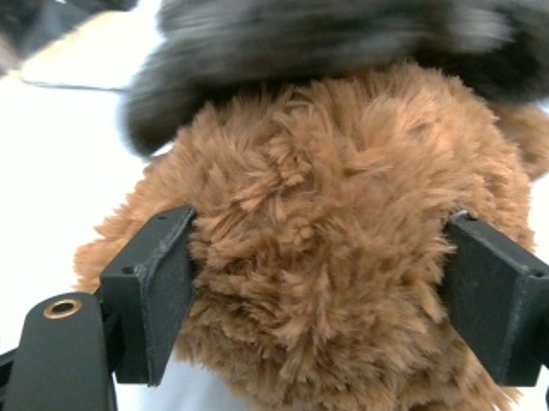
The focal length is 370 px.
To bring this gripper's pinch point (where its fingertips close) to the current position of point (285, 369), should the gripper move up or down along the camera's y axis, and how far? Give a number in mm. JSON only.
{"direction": "down", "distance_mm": 28}

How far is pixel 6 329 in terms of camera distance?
0.654ft

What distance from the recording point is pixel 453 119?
0.086m

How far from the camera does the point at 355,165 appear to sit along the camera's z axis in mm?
73

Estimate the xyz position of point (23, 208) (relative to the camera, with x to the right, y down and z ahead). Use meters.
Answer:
(-0.178, 0.002, 0.262)

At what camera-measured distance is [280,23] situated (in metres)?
0.081

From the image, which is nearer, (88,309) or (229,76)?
(88,309)

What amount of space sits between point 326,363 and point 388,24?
3.16 inches

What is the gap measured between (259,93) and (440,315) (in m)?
0.064

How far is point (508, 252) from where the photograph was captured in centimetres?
6.8

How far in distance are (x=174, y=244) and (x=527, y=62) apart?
0.332 ft

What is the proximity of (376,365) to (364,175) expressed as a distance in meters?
0.040

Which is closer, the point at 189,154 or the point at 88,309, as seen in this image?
the point at 88,309

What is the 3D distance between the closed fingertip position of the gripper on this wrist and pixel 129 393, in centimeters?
12.7

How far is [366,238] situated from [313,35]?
46 millimetres

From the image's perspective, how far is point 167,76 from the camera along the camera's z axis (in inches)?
3.47

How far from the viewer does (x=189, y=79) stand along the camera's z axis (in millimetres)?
87

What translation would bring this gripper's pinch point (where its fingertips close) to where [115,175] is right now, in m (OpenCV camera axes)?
(-0.130, -0.029, 0.165)

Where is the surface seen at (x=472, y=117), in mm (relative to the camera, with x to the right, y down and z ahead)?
(49, -22, 90)

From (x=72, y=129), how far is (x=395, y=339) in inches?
13.08

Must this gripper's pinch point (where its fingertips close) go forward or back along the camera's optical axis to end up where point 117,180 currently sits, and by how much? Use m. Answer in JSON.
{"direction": "forward", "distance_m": 0.161}

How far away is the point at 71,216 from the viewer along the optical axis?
0.252 metres

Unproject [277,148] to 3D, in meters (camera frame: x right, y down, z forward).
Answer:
(0.001, -0.012, 0.077)

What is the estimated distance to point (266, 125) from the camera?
3.17 inches

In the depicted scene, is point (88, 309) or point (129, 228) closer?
point (88, 309)
